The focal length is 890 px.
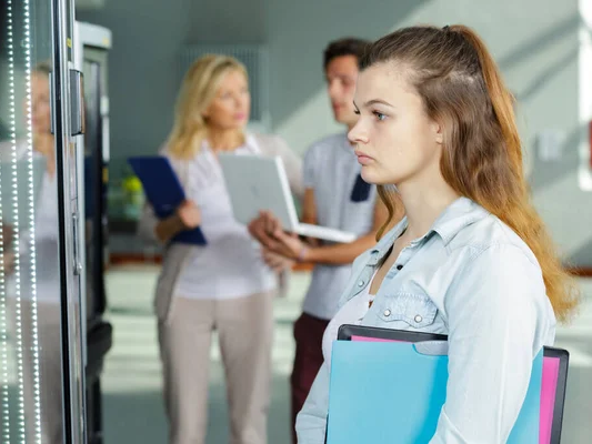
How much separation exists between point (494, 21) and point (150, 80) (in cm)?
414

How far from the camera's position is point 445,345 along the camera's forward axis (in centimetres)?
130

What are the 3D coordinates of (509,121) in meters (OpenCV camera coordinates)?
(0.34, -0.16, 1.41)

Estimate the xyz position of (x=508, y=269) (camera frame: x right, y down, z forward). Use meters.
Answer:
(0.29, 0.07, 1.24)

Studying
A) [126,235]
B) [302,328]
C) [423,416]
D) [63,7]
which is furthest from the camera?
[126,235]

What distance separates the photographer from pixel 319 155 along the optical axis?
2.98m

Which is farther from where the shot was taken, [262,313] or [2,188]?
[262,313]

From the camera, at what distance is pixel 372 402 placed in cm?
131

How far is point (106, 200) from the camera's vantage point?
371 centimetres

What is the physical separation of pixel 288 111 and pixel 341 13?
1305 mm

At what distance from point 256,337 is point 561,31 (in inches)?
307

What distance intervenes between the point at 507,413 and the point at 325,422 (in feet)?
1.39

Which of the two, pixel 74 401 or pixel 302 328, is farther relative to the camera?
pixel 302 328

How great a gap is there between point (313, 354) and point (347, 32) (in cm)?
813

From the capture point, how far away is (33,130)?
5.20 feet

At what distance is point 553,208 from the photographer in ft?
32.3

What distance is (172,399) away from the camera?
10.8ft

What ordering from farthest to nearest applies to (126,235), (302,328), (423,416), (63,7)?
(126,235), (302,328), (63,7), (423,416)

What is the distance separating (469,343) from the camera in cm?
121

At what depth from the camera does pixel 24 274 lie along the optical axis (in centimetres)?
157

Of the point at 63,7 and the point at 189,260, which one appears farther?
the point at 189,260

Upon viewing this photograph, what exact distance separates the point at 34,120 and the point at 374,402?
78 cm

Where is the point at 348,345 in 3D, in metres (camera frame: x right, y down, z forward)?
(0.08, 0.18, 1.31)
